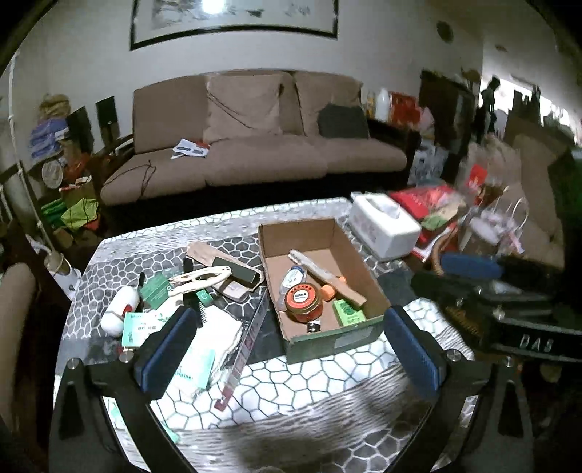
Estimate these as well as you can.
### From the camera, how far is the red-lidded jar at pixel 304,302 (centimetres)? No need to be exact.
Looks like 36 centimetres.

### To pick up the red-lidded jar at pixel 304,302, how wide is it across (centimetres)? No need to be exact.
Around 6 centimetres across.

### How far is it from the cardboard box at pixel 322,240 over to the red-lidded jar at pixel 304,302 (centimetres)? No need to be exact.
Estimated: 19 centimetres.

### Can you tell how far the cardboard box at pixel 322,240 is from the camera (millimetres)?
Roughly 513 millimetres.

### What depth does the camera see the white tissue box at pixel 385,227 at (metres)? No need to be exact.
Depth: 0.46 metres.

